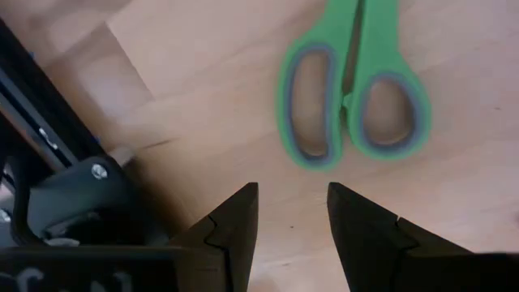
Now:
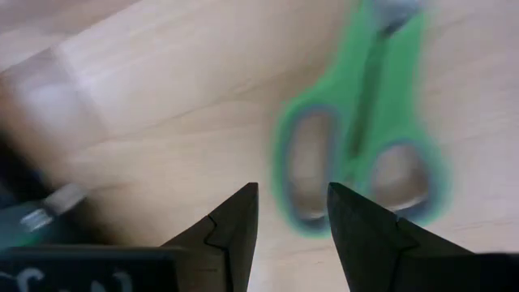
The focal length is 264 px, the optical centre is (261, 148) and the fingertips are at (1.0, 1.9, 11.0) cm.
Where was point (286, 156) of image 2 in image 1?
[290, 99]
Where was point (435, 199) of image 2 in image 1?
[419, 132]
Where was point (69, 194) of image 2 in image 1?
[120, 155]
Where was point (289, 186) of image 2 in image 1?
[293, 125]
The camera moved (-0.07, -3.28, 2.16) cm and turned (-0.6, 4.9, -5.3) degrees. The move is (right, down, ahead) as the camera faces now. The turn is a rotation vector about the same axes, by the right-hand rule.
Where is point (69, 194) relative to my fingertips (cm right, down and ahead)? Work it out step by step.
In image 1: (120, 155)
Lens distortion: small
Corrected for the turn = (120, 155) rotated by (0.6, -4.9, 5.3) degrees = (90, 138)
Disparity in y = 138 − 194 = -56 px
Pixels from centre = 138 − 148 = -10 px
Depth = (focal length × move down − pixels from centre × move ahead) ÷ disparity = (264 × (-3.28) − (-10) × 2.16) ÷ (-56) = (-865.92 − (-21.6)) ÷ (-56) = -844.32 ÷ (-56) = 15.1 cm
Right of the camera ≈ -11.2 cm
Down from the camera ≈ 2.6 cm
From the fingertips = (right, down, depth) − fingertips = (-11.2, 2.6, 15.1) − (1.0, 1.9, 11.0) = (-12.2, 0.7, 4.1) cm
Is that point where the fingertips would close? no
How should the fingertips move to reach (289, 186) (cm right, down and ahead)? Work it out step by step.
In image 1: (293, 125)
Lens distortion: small
Corrected for the turn = (293, 125) rotated by (0.6, -4.9, 5.3) degrees = (272, 124)
Disparity in y = 124 − 186 = -62 px
Pixels from centre = 124 − 148 = -24 px
Depth = (focal length × move down − pixels from centre × move ahead) ÷ disparity = (264 × (-3.28) − (-24) × 2.16) ÷ (-62) = (-865.92 − (-51.84)) ÷ (-62) = -814.08 ÷ (-62) = 13.1 cm
Right of the camera = (x − centre x) × depth ÷ focal length = (289 − 261) × 13.1 ÷ 264 = 1.4 cm
Down from the camera = (y − centre y) × depth ÷ focal length = (186 − 148) × 13.1 ÷ 264 = 1.9 cm
From the fingertips = (right, down, depth) − fingertips = (1.4, 1.9, 13.1) − (1.0, 1.9, 11.0) = (0.4, 0.0, 2.1) cm
Is that point where the fingertips would close? no
